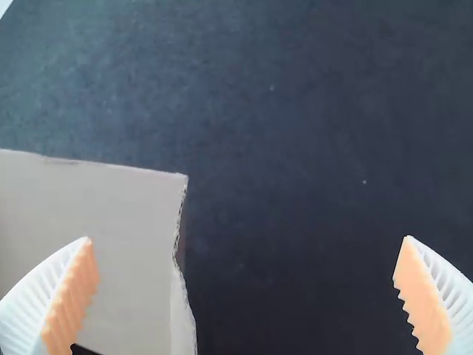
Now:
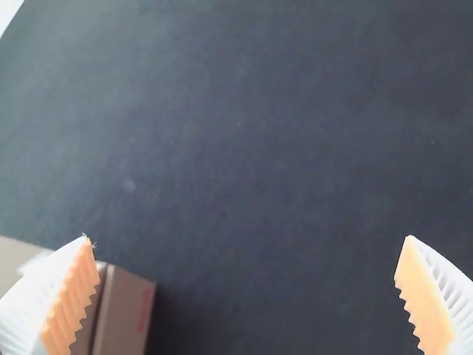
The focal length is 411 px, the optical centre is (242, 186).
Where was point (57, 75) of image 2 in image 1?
[98, 49]
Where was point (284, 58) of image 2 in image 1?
[419, 98]
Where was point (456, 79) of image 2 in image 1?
out of view
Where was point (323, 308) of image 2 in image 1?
out of view
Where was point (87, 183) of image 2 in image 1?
hidden
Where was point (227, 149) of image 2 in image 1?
[343, 220]
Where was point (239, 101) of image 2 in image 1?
[362, 150]
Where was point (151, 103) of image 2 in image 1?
[237, 124]
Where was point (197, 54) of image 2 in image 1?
[304, 62]
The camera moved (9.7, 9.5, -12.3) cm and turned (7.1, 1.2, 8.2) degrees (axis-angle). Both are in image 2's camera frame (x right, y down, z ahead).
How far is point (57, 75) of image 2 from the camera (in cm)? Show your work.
In image 1: (98, 49)
Lens distortion: too large to triangulate
Depth by eye ≈ 56.7 cm
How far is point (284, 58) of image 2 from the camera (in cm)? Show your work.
In image 1: (419, 98)
Lens distortion: too large to triangulate
Depth by eye ≈ 48.0 cm
